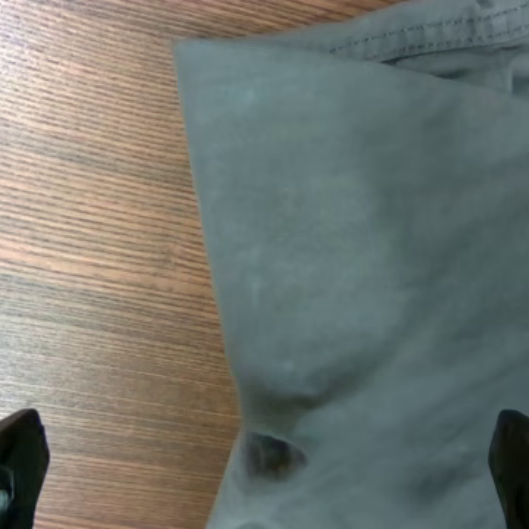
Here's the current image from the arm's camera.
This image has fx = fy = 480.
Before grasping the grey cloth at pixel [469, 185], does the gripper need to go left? No.
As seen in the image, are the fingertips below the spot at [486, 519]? No.
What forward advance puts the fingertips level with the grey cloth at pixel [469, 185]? Roughly 12.3 cm.
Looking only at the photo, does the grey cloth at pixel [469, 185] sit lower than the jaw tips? No.
